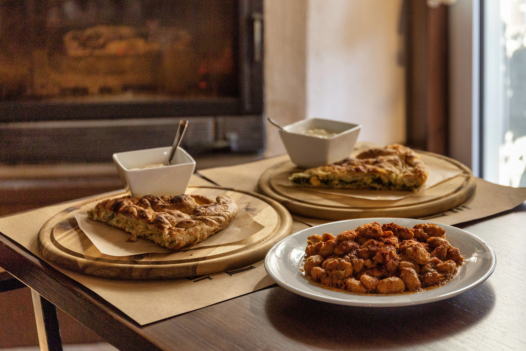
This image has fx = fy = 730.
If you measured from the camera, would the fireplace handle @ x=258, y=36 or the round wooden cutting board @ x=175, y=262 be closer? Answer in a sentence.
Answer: Pretty sure it's the round wooden cutting board.
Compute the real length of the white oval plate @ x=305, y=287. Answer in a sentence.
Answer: I make the white oval plate @ x=305, y=287 about 0.235 metres.
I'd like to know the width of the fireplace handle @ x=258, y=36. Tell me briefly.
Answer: About 0.021 metres, judging by the image.
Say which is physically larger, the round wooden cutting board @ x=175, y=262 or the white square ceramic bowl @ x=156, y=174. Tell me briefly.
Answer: Looks like the round wooden cutting board.
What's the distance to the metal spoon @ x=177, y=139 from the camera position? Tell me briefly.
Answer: Looks like 1.016 metres.
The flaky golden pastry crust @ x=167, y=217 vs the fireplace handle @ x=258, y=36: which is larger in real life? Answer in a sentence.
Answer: That would be the flaky golden pastry crust.
